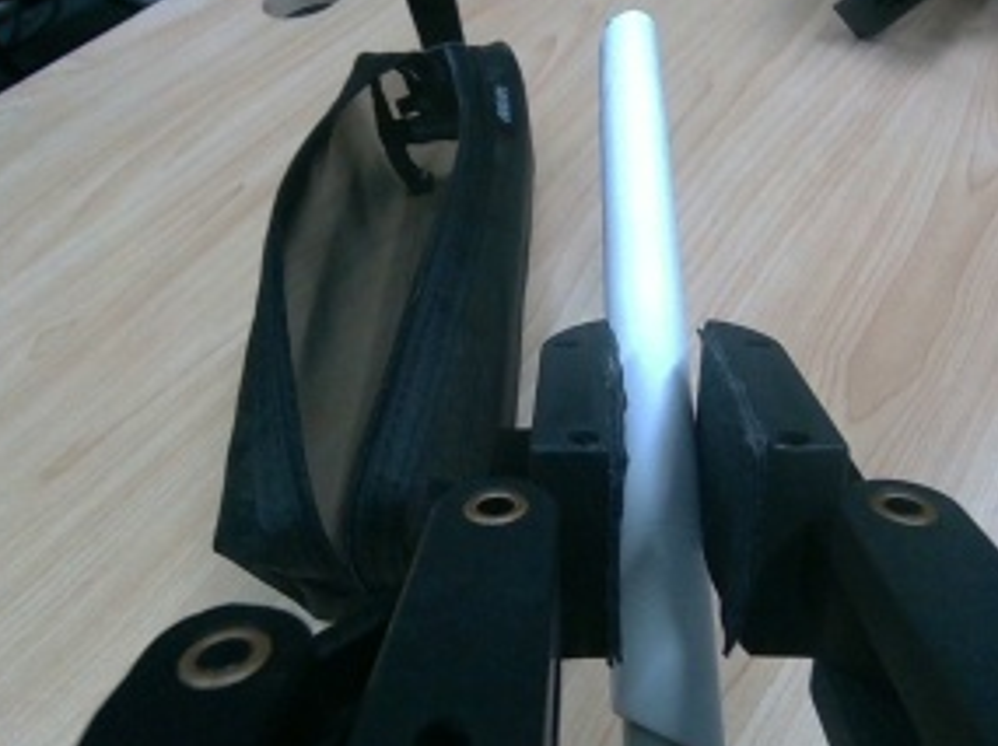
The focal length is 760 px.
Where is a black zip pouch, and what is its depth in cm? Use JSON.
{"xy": [376, 408], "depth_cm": 18.1}
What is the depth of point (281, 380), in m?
0.185
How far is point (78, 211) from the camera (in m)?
0.346
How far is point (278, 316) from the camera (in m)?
0.196
